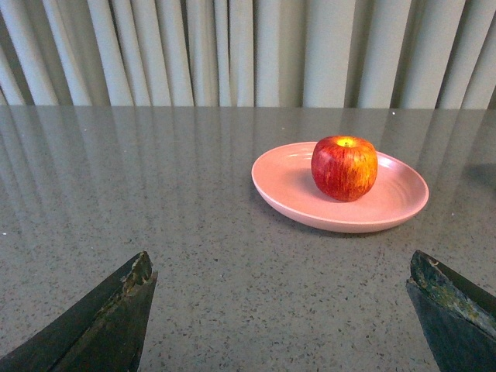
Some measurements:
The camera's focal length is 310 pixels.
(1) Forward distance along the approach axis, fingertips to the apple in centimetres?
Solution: 20.4 cm
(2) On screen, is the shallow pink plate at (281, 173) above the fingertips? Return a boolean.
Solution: True
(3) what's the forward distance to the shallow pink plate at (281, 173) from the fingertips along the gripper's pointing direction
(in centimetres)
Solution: 27.6 cm
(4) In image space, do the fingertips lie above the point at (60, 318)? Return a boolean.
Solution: True
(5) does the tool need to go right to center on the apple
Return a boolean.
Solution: True
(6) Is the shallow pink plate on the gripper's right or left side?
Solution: Right
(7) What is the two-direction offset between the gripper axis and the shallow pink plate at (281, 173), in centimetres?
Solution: 3.5 cm right; 11.0 cm down
